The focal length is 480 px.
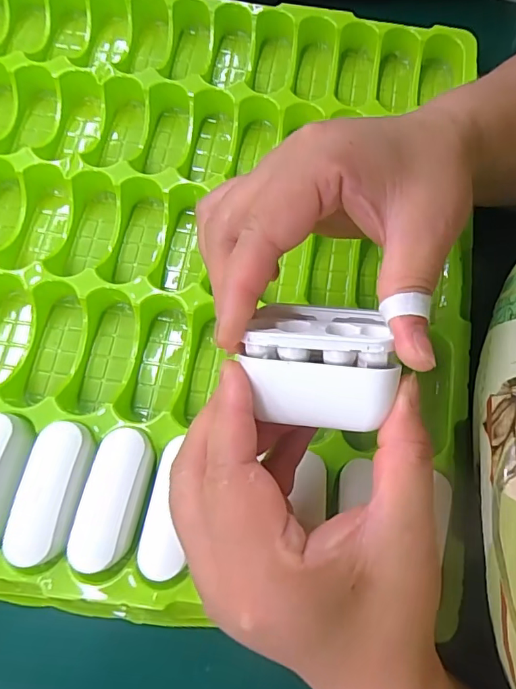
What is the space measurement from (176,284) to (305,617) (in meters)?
0.214

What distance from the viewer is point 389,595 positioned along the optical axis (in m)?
0.170

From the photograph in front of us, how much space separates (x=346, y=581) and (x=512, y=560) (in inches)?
3.04

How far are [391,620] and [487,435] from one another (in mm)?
92

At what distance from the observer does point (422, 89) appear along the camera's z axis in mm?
340

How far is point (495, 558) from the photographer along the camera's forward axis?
0.655 feet

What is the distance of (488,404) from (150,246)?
0.228m

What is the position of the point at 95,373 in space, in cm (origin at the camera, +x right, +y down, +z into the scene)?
(-9.5, 1.5, 30.9)

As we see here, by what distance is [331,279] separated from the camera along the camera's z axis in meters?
0.312

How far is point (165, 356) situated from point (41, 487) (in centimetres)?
9.3

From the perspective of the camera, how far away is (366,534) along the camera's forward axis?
0.174 metres

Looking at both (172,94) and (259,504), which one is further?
(172,94)

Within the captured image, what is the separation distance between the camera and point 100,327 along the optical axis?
1.034 feet

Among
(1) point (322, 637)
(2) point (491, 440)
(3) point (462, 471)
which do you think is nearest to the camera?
(1) point (322, 637)

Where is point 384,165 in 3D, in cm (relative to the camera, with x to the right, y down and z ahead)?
(5.0, -7.0, 17.6)

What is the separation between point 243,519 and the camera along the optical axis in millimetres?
163

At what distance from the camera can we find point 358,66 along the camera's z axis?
0.347 meters

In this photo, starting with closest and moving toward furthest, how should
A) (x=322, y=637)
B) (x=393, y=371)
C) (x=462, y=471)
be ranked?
(x=322, y=637), (x=393, y=371), (x=462, y=471)

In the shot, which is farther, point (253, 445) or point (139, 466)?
point (139, 466)

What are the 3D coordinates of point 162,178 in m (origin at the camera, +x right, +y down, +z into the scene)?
(-0.059, -0.107, 0.311)

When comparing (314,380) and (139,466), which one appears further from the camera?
(139,466)

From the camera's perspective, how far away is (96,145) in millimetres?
337

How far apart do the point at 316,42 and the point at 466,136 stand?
20.6 cm
